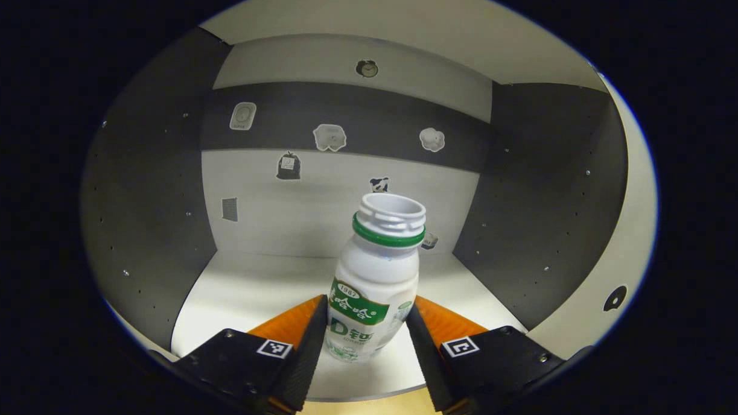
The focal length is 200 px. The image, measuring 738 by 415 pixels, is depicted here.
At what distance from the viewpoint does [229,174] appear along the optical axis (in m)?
0.23

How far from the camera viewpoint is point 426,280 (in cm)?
31.2

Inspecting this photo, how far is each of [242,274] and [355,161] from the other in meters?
0.27

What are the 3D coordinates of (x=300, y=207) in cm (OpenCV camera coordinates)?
(-10.7, 0.0, 28.6)

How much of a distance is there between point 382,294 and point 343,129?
238 millimetres

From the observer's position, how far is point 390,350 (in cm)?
16.7

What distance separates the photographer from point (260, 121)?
210 millimetres

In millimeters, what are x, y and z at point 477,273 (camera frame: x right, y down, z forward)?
(213, 145, 313)

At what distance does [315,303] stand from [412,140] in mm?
269

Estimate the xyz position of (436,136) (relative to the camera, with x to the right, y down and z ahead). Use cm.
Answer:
(10.8, -12.9, 27.7)

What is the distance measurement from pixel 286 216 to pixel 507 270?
37.6 centimetres

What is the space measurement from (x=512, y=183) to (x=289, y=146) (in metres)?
0.35

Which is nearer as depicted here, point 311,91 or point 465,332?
point 465,332

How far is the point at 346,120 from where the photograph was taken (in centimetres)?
24.0

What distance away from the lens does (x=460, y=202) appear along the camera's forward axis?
13.77 inches

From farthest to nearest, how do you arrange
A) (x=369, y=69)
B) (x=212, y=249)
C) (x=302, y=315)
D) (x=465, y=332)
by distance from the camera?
(x=212, y=249) → (x=369, y=69) → (x=302, y=315) → (x=465, y=332)

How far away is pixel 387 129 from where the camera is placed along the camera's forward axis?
25.8 cm

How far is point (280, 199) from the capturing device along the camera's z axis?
10.72 inches

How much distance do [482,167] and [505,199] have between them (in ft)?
0.30

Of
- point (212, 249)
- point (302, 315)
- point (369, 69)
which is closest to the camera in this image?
point (302, 315)

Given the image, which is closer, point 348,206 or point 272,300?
point 272,300

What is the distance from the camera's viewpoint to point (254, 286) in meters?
0.23

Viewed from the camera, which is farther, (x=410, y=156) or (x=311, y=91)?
(x=410, y=156)
